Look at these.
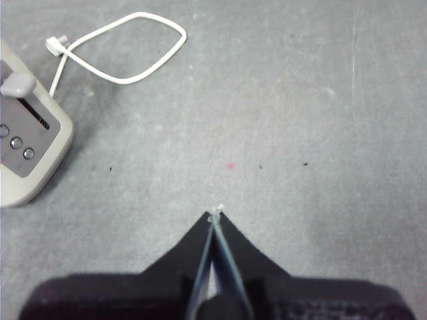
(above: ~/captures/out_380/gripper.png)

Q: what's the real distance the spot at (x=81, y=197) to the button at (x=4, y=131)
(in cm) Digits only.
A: 11.3
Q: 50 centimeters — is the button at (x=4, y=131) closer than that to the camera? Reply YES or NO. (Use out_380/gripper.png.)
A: YES
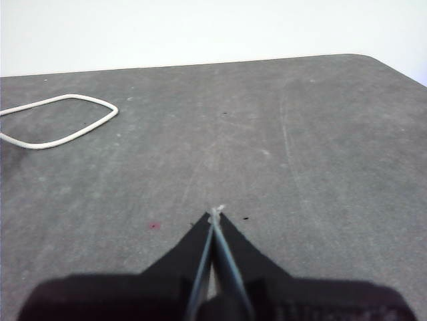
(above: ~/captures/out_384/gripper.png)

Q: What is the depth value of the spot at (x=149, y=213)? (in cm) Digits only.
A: 30.5
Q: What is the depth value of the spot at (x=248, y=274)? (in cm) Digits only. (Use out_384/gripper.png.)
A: 8.0
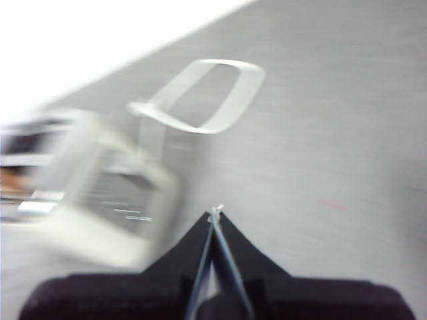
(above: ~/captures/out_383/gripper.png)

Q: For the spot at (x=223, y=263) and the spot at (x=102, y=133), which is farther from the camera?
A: spot at (x=102, y=133)
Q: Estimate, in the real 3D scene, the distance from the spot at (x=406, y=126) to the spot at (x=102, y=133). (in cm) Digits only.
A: 35.2
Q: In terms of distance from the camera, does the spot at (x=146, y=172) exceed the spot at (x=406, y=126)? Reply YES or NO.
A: YES
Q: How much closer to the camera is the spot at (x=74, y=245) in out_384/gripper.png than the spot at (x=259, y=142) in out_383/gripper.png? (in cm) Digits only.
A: 16.9
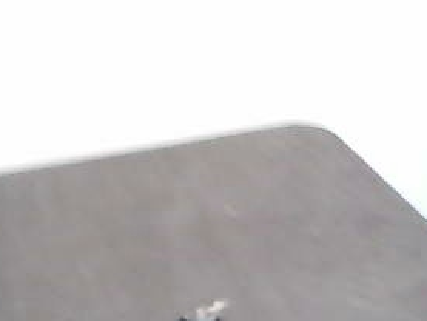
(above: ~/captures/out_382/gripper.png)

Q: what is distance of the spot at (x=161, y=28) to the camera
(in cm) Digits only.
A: 77.1
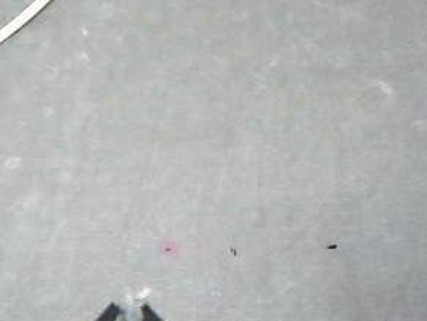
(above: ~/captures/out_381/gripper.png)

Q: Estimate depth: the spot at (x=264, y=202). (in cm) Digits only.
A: 38.8
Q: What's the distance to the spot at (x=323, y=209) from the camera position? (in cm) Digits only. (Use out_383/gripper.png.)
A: 34.0
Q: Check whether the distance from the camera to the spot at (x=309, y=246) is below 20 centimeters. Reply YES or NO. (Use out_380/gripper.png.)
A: NO
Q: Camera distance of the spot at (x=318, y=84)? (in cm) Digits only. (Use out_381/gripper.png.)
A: 44.2
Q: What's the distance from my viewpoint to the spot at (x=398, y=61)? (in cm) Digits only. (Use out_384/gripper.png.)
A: 74.3
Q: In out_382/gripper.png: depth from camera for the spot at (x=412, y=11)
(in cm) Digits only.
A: 84.4
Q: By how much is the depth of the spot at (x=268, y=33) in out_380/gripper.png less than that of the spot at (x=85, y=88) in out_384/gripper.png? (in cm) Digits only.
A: 11.6
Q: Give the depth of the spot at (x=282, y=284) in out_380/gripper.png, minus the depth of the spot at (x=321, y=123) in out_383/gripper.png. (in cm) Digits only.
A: -34.8
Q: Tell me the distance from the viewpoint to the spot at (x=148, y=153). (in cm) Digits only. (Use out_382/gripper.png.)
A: 83.3
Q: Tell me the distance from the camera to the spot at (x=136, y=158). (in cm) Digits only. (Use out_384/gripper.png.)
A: 39.0
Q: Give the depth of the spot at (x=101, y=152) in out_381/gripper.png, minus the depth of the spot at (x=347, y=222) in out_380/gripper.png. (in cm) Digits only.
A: 10.8
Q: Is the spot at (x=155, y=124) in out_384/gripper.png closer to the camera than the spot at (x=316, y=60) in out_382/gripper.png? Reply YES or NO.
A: YES
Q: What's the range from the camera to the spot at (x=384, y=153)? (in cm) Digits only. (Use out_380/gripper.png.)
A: 34.7
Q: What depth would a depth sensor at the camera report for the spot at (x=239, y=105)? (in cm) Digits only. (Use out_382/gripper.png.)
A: 85.0
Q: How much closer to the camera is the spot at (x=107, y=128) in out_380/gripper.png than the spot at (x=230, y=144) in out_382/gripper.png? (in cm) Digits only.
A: 41.7
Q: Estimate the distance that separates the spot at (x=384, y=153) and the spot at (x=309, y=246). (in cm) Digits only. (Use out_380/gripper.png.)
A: 14.3
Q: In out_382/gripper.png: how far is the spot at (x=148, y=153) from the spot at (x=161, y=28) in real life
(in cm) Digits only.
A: 15.1
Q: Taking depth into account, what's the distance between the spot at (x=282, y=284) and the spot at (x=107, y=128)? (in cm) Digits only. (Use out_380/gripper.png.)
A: 42.5
